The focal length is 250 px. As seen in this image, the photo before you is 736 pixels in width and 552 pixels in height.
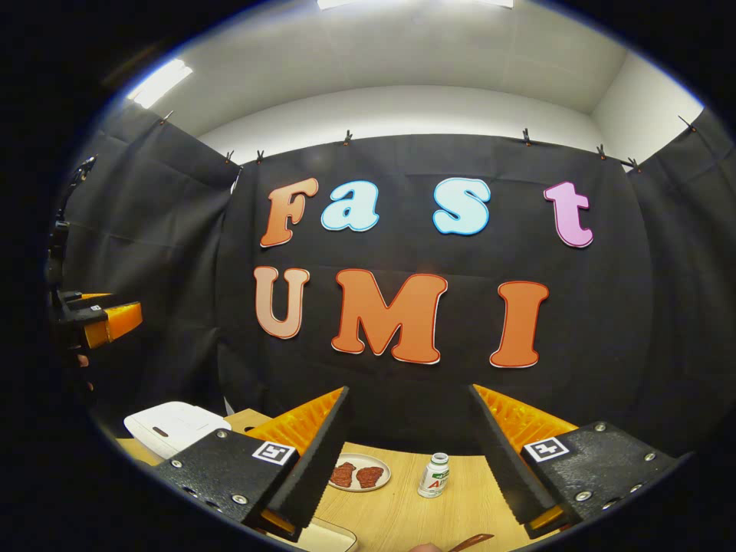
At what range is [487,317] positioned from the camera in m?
0.656

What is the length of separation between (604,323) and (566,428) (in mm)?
832

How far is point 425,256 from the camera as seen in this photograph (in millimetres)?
738

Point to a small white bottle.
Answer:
(435,475)

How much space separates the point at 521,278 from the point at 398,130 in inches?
33.87

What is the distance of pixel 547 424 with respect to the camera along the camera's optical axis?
0.068 metres

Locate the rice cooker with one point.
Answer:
(175, 427)

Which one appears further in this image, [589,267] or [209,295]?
[209,295]

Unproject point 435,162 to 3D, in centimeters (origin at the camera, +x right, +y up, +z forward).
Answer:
(21.9, 45.5, 76.4)

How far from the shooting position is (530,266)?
2.078ft

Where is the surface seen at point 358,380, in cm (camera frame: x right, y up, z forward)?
(-4.3, -40.3, 78.2)

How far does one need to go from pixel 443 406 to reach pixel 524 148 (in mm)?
1074

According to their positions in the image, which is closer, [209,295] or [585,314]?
[585,314]

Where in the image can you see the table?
(405, 514)

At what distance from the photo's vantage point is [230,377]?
0.946 meters

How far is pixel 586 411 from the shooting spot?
1.580 ft

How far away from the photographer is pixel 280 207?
96.1 cm

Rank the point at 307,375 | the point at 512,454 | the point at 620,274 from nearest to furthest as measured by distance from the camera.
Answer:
the point at 512,454 < the point at 620,274 < the point at 307,375

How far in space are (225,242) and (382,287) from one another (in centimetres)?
84.2

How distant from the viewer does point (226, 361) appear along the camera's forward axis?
38.33 inches
